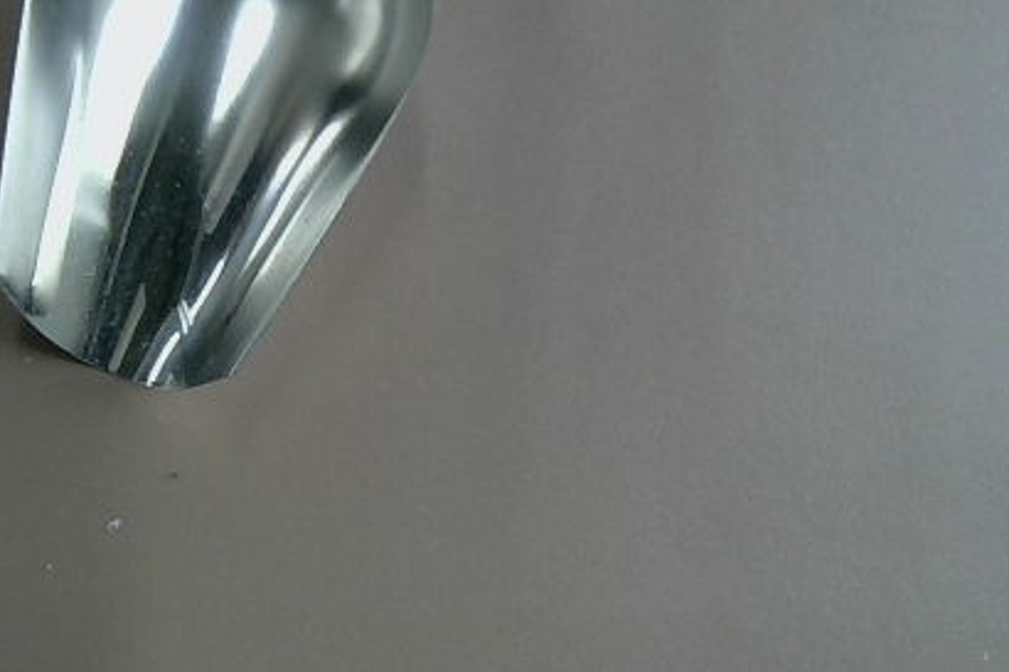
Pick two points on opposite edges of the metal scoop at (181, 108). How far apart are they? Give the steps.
Real span ≈ 9.2 cm
Endpoints: (11, 86), (385, 135)
Span in the image = √((385 - 11)² + (135 - 86)²) = 377 px
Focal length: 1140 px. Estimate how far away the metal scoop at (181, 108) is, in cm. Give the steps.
Depth = focal length · real span / span in the image = 1140 · 9.2 / 377 = 27.8 cm
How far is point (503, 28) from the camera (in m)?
0.316
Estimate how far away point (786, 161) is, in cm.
31.8
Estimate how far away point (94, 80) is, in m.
0.283
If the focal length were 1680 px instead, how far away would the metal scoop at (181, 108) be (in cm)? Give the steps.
Depth = focal length · real span / span in the image = 1680 · 9.2 / 377 = 41.0 cm
